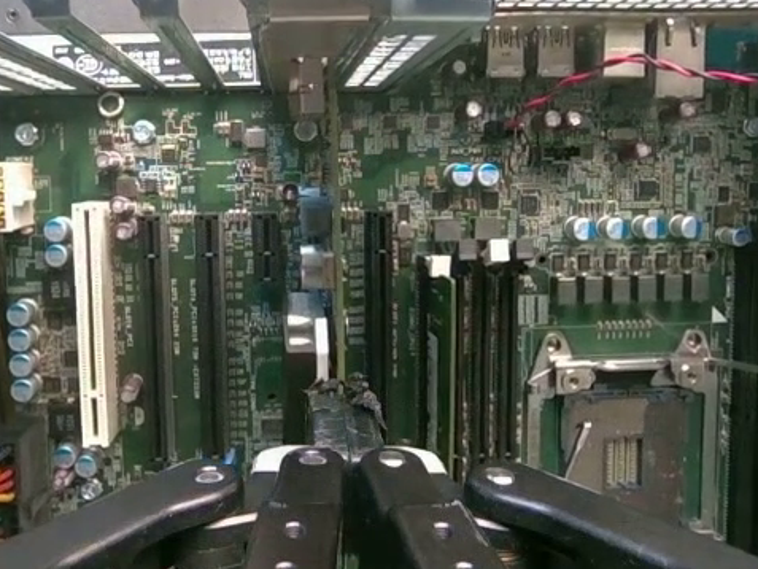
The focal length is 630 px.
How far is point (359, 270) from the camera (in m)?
0.231
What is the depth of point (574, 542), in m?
0.088
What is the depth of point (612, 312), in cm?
23.8
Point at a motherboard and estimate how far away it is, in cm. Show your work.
Pixel: (496, 261)
Opposite edges: (9, 257), (732, 284)
Size in pixels = sqrt((732 - 9)**2 + (284 - 257)**2) = 724 px
Real size ~ 27.3 cm
Distance from the camera = focal length * real size / size in pixels = 630 * 27.3 / 724 = 23.8 cm
